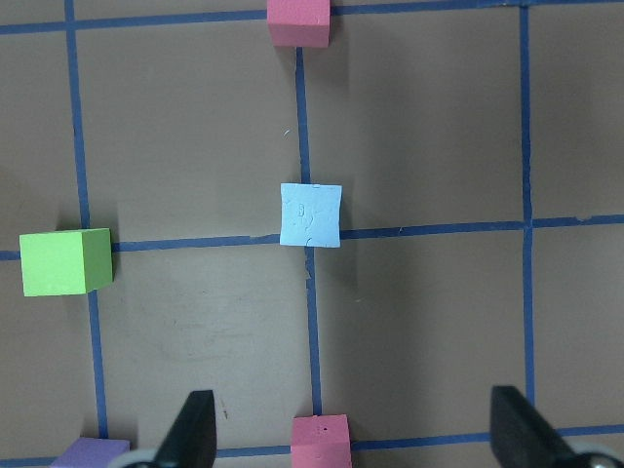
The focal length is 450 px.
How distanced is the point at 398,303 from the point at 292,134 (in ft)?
0.709

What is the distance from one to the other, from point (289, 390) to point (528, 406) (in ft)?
1.311

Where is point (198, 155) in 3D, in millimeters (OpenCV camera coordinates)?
(-124, -86, 481)

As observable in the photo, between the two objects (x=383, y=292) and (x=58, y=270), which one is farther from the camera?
(x=383, y=292)

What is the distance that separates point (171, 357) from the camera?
1.623 feet

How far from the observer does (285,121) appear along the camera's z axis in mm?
480

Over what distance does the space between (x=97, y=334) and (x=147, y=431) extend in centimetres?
12.1

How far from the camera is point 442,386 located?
500 millimetres

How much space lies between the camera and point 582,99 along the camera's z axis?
1.579 ft

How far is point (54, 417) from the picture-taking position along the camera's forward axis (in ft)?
1.631

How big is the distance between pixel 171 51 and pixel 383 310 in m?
0.357

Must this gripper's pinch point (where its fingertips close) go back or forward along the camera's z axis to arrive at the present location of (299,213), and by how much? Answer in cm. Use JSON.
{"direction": "forward", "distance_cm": 26.9}

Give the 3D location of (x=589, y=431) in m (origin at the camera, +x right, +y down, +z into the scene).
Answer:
(0.308, 0.220, 0.505)

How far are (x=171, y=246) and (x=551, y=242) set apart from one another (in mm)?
412

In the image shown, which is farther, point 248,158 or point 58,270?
point 248,158

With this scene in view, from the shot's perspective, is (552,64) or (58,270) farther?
(552,64)

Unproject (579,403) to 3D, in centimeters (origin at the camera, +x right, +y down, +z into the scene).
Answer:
(29.6, 18.7, 50.3)

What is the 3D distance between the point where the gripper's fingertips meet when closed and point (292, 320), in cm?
33.7

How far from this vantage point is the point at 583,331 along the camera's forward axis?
498 millimetres

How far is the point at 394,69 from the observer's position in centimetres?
47.8

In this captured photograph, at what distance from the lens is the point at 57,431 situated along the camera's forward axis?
0.498m

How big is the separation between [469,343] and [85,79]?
1.640 ft

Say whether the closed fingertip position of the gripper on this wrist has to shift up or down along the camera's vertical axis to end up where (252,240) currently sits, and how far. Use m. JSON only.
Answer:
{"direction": "up", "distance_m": 0.053}

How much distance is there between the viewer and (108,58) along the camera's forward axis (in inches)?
18.64

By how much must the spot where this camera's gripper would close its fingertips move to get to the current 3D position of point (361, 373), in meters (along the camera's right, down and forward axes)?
(0.039, 0.095, 0.338)
